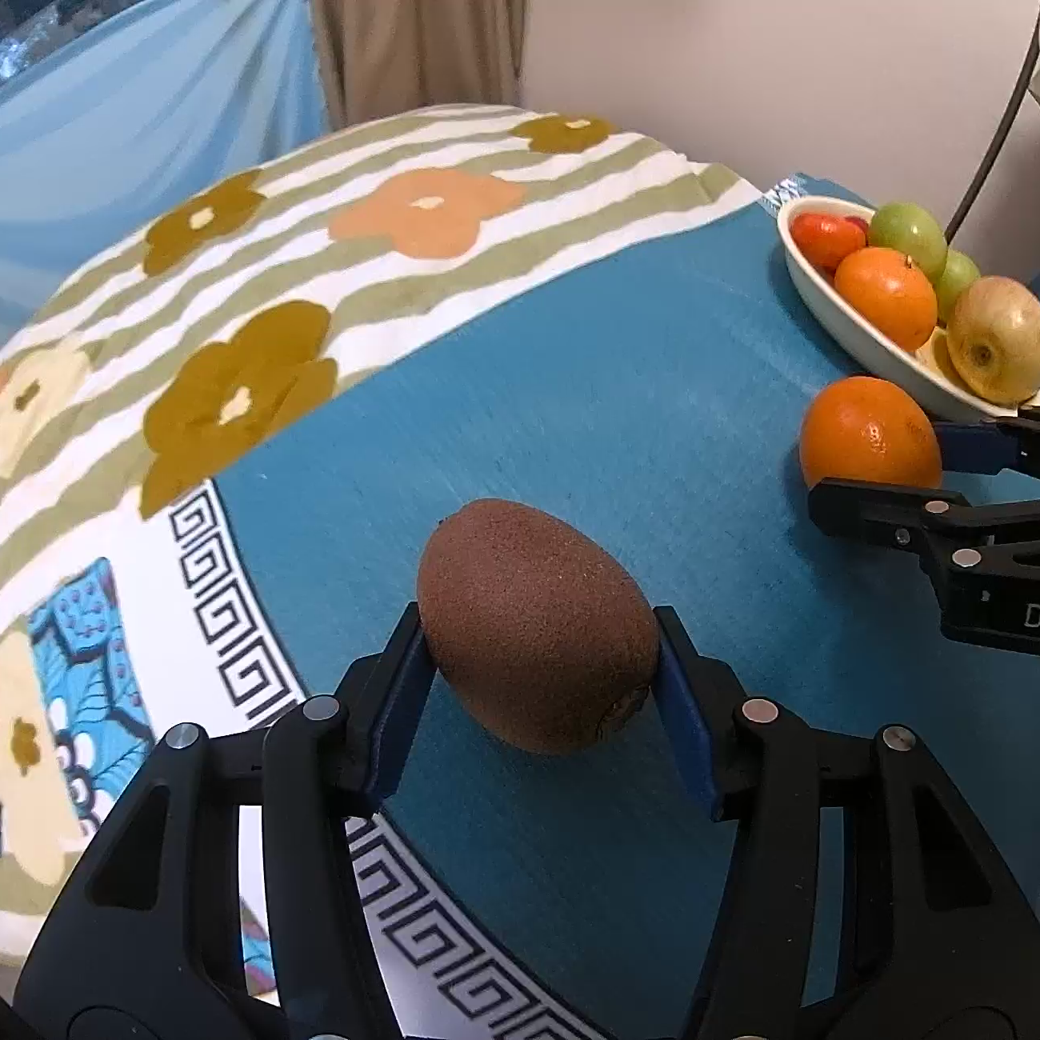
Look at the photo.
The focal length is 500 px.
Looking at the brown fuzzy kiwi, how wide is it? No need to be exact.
It measures about 2 inches.

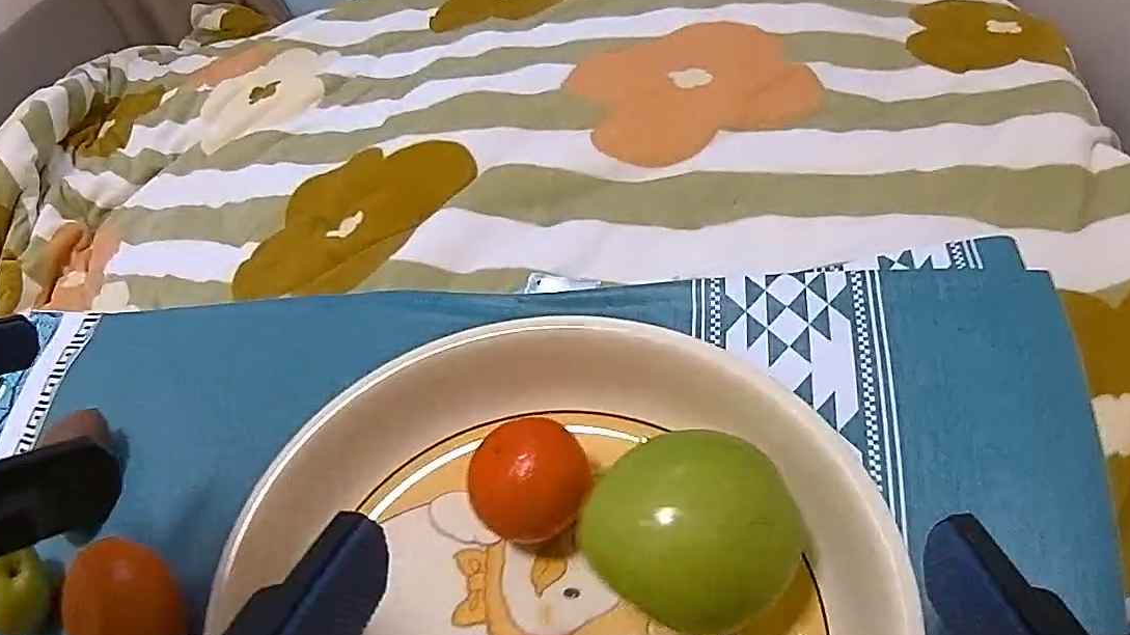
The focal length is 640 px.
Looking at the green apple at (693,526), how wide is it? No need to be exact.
It measures about 2 inches.

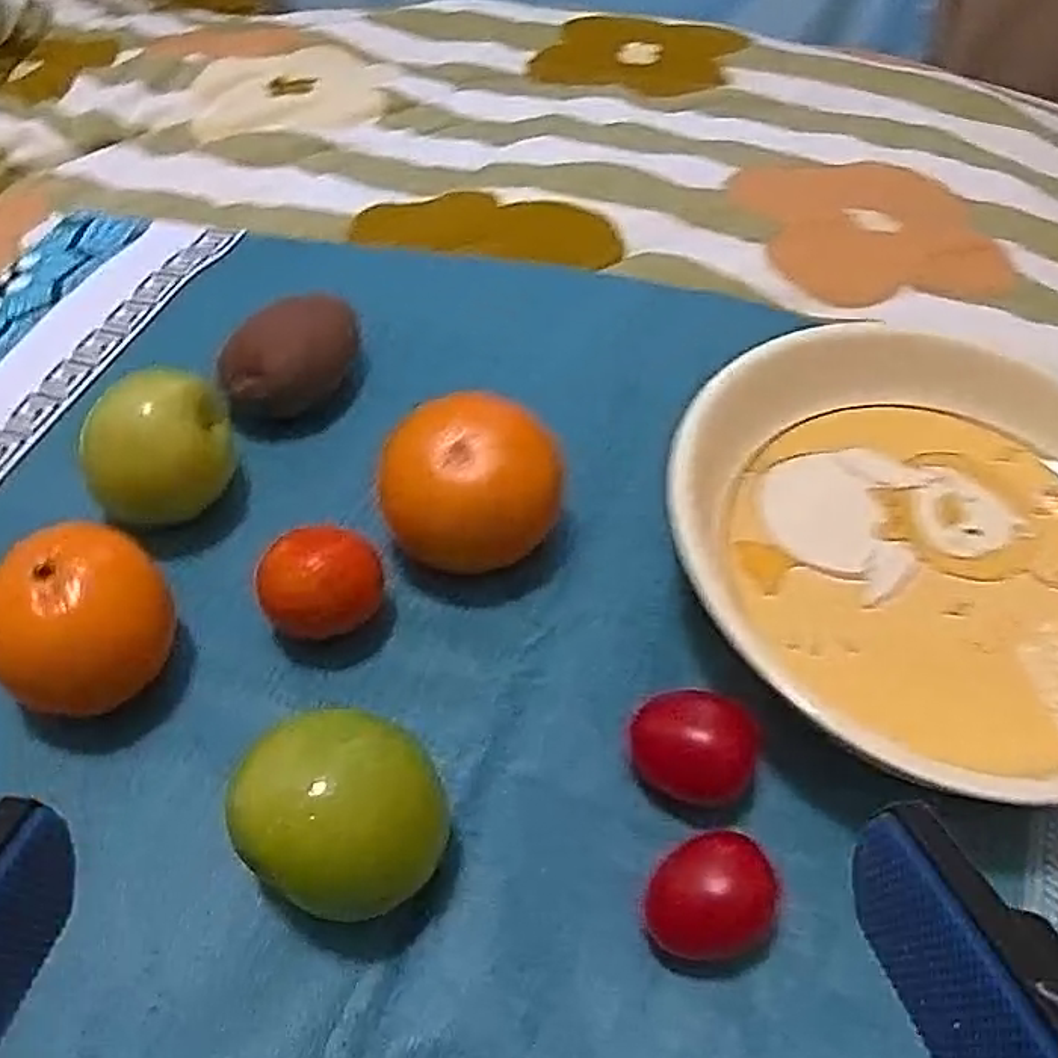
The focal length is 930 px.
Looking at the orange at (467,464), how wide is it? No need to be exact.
It measures about 2 inches.

